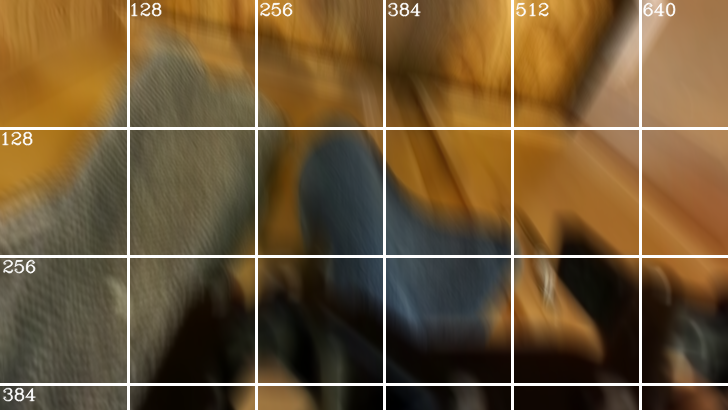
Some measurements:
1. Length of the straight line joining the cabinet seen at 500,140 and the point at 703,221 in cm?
29.0
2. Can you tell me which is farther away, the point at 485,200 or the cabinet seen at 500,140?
cabinet seen at 500,140
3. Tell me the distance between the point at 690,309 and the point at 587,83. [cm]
96.2
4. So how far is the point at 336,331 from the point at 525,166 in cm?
58.9
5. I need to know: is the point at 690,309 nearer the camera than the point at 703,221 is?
Yep.
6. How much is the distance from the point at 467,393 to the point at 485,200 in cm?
41.8
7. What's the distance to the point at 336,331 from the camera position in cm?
8.8
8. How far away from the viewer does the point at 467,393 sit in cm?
6.9
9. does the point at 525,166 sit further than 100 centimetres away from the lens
Nope.
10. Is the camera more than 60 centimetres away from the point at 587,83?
Yep.
